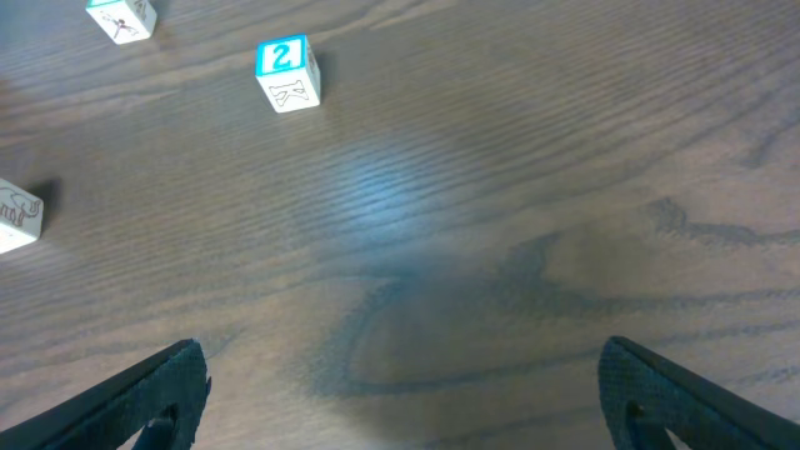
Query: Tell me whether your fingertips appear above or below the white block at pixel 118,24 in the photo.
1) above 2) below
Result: 2
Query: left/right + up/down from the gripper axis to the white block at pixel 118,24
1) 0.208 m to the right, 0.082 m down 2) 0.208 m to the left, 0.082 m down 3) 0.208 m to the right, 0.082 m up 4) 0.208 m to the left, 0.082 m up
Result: 4
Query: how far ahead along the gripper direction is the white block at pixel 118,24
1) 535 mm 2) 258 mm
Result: 2
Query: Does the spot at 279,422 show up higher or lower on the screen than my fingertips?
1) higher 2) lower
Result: 2
